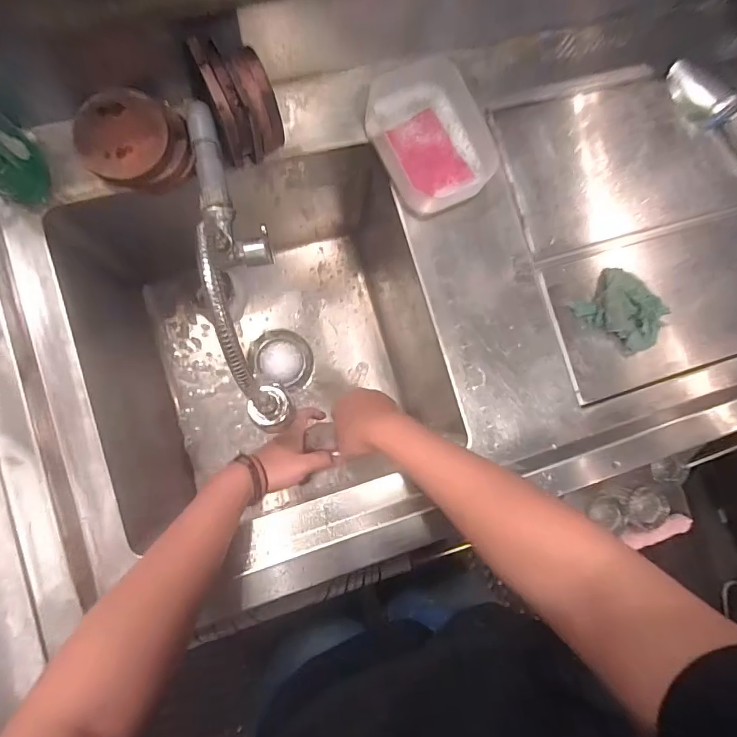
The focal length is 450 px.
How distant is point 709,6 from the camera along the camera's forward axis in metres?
0.657

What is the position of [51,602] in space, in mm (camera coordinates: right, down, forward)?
(-322, 238, 457)

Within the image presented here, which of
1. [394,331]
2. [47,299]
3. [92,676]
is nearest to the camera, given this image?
[92,676]

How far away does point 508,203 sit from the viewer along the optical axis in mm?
579

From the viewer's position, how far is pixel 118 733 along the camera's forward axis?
0.952ft

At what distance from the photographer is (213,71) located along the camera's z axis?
435 mm

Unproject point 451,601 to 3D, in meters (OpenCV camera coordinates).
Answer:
(0.122, 0.342, 0.659)

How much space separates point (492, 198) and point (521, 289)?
125 mm

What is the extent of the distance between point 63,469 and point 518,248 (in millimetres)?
585

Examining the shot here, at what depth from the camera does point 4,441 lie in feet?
1.526

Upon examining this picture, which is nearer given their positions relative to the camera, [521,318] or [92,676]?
[92,676]

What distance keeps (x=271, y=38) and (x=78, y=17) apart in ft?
0.739

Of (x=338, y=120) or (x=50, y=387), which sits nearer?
(x=50, y=387)

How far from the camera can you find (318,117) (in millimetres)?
562

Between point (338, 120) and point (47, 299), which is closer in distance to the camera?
point (47, 299)

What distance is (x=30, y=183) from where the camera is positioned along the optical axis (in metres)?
0.470

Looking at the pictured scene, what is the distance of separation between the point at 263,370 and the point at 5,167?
18.32 inches

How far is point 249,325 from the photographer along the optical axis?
32.35 inches

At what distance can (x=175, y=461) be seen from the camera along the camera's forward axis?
2.332ft

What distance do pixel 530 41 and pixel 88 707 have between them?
82.5 cm

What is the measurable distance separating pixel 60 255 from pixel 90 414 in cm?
19.2

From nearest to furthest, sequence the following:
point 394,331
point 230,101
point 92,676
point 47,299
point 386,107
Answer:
point 92,676
point 230,101
point 47,299
point 386,107
point 394,331

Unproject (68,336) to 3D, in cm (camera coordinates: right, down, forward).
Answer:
(-33.1, -3.5, 49.6)
